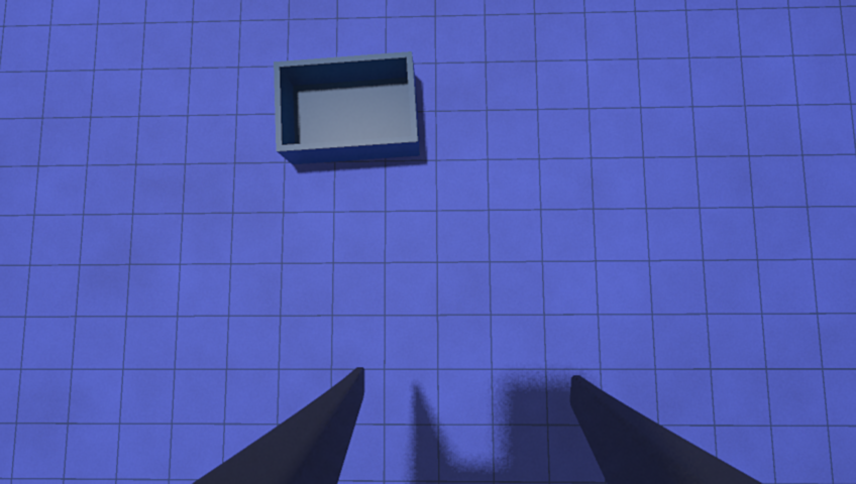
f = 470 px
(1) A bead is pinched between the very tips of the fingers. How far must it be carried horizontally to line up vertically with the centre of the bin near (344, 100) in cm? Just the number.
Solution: 13.0
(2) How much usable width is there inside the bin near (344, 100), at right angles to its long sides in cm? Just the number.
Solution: 3.8
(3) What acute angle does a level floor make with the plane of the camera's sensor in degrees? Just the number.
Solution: 6
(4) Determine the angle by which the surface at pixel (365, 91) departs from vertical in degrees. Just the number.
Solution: 90
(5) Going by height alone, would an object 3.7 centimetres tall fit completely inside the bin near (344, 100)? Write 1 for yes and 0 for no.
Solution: 0
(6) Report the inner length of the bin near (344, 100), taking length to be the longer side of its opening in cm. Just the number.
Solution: 6.0
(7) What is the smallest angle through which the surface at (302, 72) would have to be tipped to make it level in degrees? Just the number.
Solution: 90
